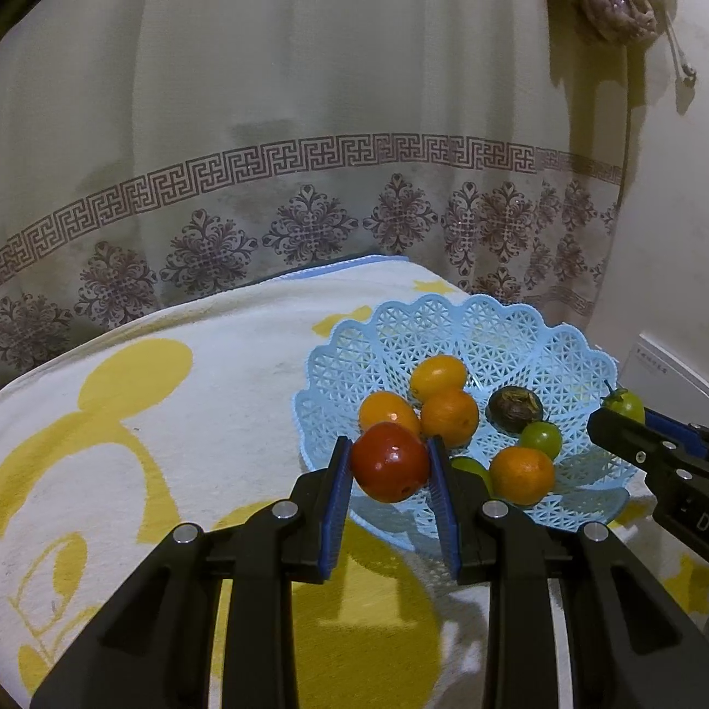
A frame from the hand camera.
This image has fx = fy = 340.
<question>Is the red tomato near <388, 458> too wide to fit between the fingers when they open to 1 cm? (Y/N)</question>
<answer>Y</answer>
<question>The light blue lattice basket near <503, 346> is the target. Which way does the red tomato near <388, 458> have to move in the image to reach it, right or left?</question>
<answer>right</answer>
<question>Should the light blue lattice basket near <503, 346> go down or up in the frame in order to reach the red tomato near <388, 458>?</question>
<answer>down</answer>
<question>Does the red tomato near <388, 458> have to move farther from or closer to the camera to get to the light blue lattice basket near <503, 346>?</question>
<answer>farther</answer>
